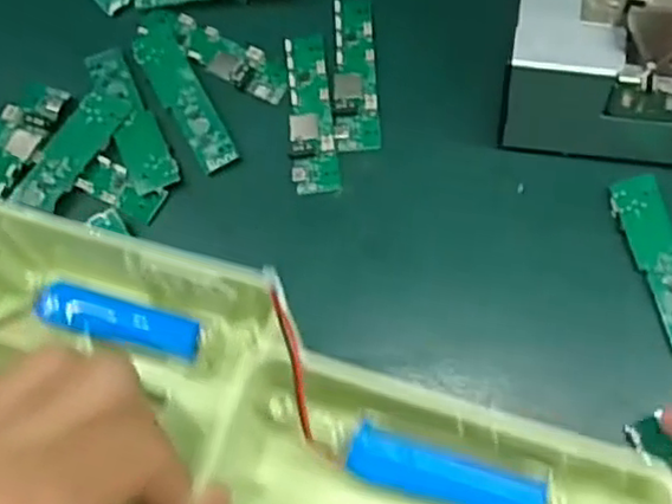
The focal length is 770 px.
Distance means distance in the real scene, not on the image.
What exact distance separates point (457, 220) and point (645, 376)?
12.2 cm

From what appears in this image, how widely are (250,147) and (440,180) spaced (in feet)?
0.338

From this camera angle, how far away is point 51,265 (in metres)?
0.345

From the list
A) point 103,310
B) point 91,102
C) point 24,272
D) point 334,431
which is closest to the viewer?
point 334,431

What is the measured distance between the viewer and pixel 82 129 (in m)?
0.425

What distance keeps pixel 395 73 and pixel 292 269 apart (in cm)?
12.1

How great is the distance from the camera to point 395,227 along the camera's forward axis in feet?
1.300

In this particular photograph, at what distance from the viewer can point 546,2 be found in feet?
1.089

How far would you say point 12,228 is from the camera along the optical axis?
32.5cm

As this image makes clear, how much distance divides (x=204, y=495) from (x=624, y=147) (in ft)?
0.878

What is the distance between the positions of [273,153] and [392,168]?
0.207ft

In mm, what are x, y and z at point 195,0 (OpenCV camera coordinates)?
(-77, -141, 447)

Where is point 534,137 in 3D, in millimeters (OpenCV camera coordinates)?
(103, -60, 390)

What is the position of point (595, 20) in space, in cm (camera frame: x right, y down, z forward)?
(11.4, -10.2, 32.6)

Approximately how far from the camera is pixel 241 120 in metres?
0.423

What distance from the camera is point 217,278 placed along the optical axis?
0.295 meters

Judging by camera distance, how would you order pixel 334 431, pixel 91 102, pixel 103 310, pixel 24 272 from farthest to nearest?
pixel 91 102 → pixel 24 272 → pixel 103 310 → pixel 334 431

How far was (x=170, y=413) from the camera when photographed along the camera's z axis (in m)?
0.276

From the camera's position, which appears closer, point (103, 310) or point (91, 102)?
point (103, 310)

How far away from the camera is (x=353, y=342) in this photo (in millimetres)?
388

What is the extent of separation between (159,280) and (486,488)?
14.6 cm

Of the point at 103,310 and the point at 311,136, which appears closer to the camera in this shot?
the point at 103,310

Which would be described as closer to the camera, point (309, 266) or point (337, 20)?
point (309, 266)
